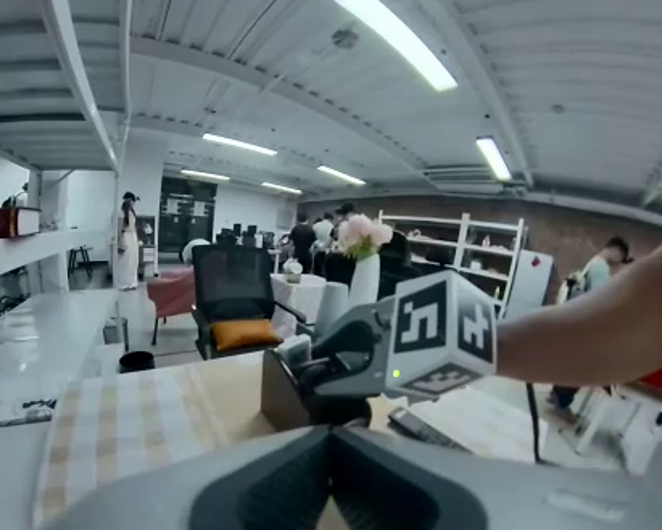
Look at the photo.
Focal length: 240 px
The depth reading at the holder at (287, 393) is 0.9 ft.
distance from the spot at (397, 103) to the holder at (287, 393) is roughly 11.1 ft
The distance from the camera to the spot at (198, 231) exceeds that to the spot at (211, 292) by 12.2 ft.
